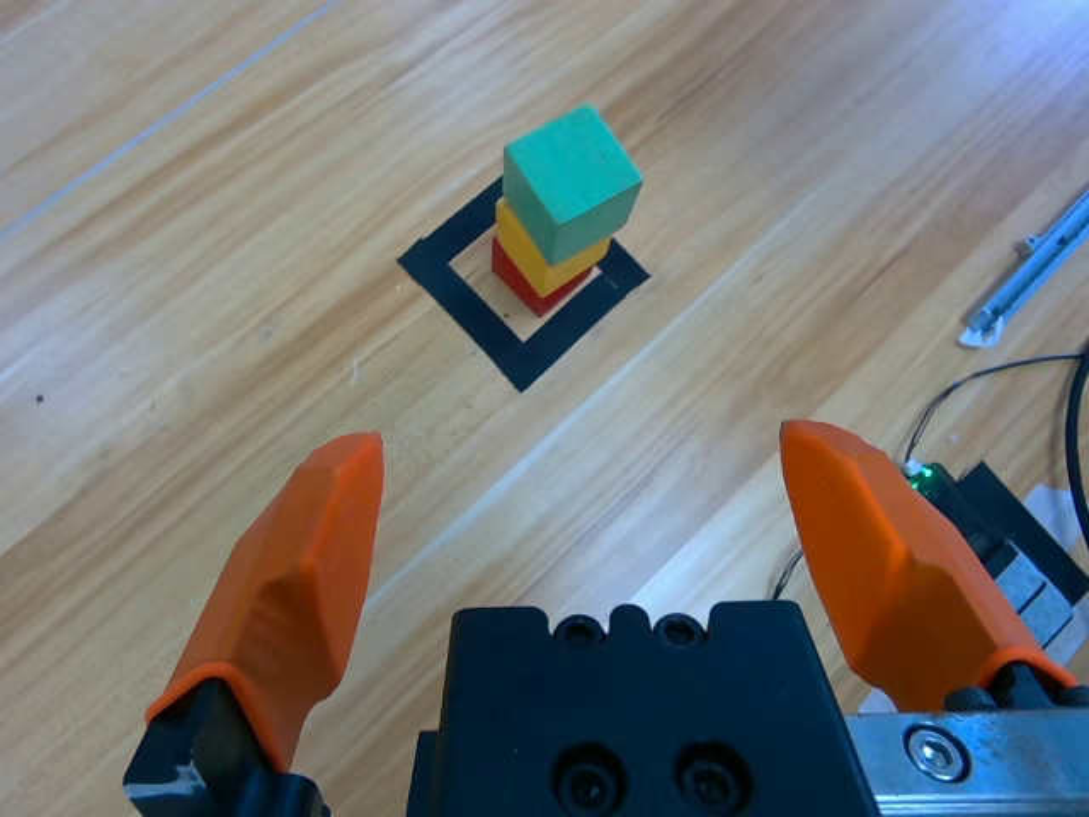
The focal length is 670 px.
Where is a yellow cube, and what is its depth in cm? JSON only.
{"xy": [547, 276], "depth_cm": 31.2}
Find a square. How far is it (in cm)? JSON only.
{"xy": [519, 358], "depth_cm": 36.9}
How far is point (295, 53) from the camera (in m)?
0.396
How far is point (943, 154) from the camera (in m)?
0.414
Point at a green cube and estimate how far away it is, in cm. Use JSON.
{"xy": [572, 182], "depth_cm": 26.3}
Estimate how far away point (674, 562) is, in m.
0.352
